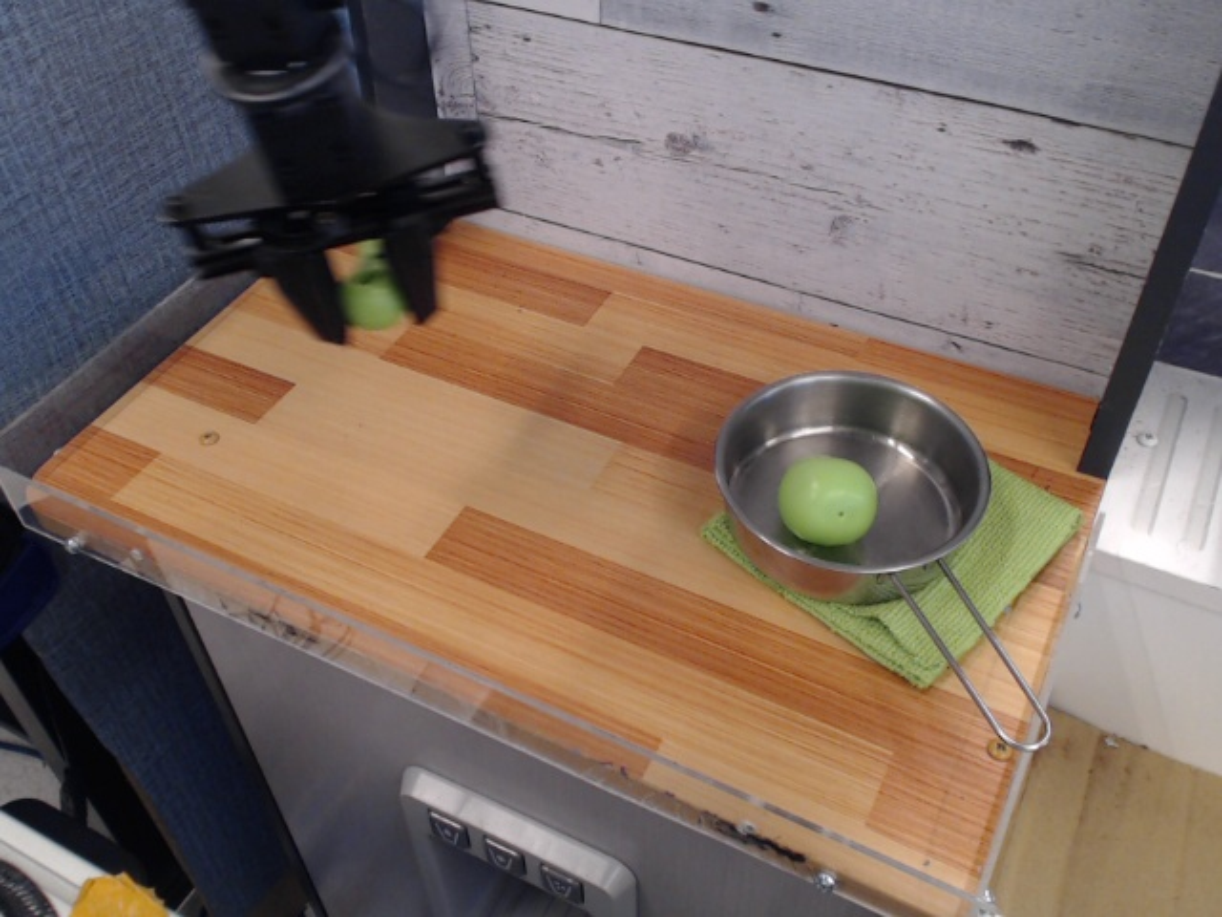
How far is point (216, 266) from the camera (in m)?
0.373
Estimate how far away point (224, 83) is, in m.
0.315
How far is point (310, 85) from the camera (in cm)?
31.1
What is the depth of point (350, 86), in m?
0.343
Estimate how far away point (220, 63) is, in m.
0.315
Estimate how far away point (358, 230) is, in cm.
37.4
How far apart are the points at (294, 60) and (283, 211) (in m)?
0.056
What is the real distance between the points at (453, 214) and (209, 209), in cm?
7.5
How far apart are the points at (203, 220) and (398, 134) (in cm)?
6.5
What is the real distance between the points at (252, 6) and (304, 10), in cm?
1.3
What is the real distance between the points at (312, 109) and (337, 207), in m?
0.035
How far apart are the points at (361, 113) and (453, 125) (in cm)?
2.8
